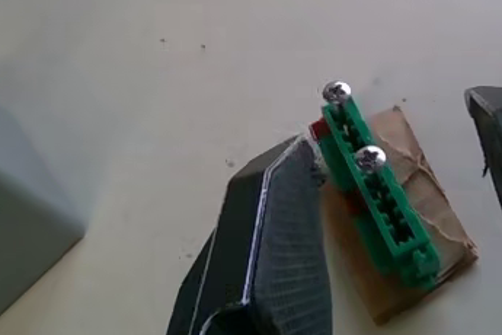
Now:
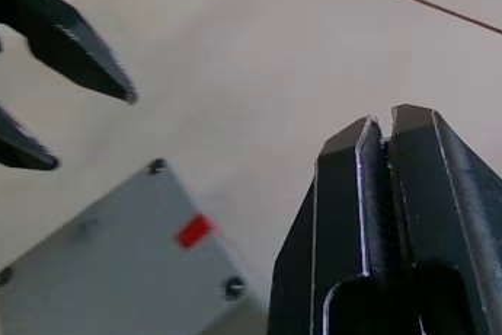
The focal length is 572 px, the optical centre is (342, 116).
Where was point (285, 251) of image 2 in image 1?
on the gripper
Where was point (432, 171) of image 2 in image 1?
on the gripper
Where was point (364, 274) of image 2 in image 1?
on the gripper
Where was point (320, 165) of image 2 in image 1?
on the gripper
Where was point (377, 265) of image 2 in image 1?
on the gripper
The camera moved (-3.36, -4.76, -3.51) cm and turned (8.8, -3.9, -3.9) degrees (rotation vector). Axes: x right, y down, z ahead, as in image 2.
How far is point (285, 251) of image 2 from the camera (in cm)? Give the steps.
Same point in image 1: it moves with the camera, so can't triangulate
Depth by eye ≈ 7.2 cm
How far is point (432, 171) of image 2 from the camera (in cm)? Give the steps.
Same point in image 1: it moves with the camera, so can't triangulate
Depth by eye ≈ 7.2 cm
